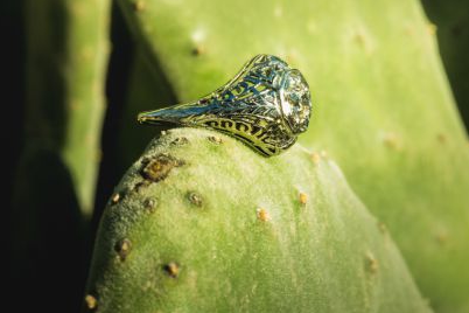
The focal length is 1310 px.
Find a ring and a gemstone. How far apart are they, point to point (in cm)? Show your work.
Ring: at (249, 106), depth ≈ 16.2 cm
Gemstone: at (294, 99), depth ≈ 16.7 cm
Gap across the image ≈ 0.6 cm
Depth gap = 16.7 - 16.2 = 0.5 cm
Distance = sqrt(gap across the image^2 + depth gap^2) = sqrt(0.6^2 + 0.5^2) = 0.8 cm
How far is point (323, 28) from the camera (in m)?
0.219
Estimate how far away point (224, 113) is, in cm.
16.1
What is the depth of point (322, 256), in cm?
17.6
